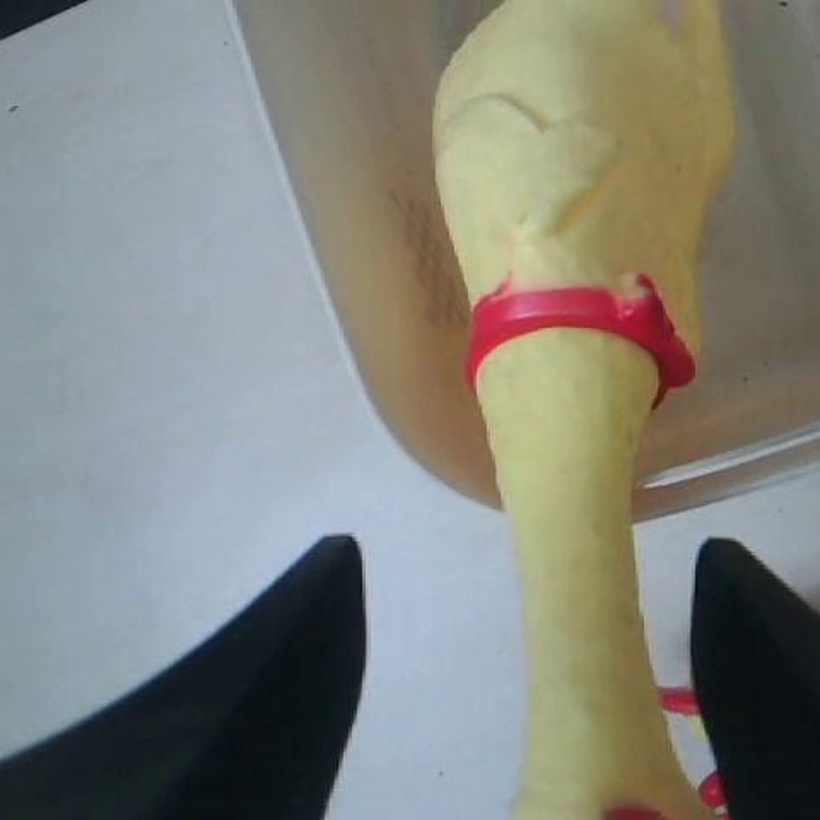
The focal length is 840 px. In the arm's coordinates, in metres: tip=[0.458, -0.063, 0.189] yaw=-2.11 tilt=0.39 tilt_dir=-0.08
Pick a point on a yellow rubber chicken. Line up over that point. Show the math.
Yellow rubber chicken: pixel (583, 120)
Spot straight below the gripper: (556, 561)
Offset right in the image ~ 0.001 m
Offset up in the image ~ 0.082 m
Image right, in the arm's axes = (cos(yaw), sin(yaw)) = (cos(-2.11), sin(-2.11)) = (-0.513, -0.858)
Image up, in the arm's axes = (-sin(yaw), cos(yaw)) = (0.858, -0.513)
Move = offset right * image right + offset up * image up = 0.001 * (-0.513, -0.858) + 0.082 * (0.858, -0.513) = (0.070, -0.043) m
New position = tip + move = (0.458, -0.063) + (0.070, -0.043) = (0.528, -0.106) m
Length of the move = sqrt(0.070**2 + (-0.043)**2) = 0.082 m
Lined up already (within 0.02 m)? 0.082 >= 0.02, so no
